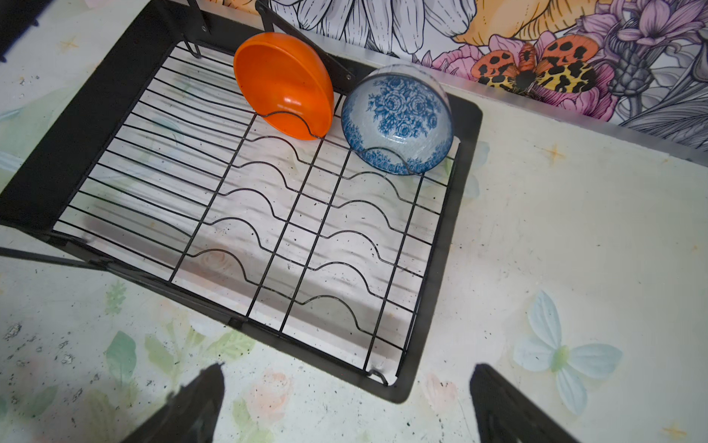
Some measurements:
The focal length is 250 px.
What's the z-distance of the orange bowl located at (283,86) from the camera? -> The camera is 11.7 inches from the orange bowl located at (283,86).
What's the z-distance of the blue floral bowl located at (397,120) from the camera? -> The camera is 12.1 inches from the blue floral bowl located at (397,120).
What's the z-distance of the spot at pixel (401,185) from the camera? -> The camera is 12.0 inches from the spot at pixel (401,185).
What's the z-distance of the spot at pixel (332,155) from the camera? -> The camera is 12.2 inches from the spot at pixel (332,155).
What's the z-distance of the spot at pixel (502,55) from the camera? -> The camera is 14.1 inches from the spot at pixel (502,55).
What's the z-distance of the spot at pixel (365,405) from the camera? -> The camera is 9.9 inches from the spot at pixel (365,405).
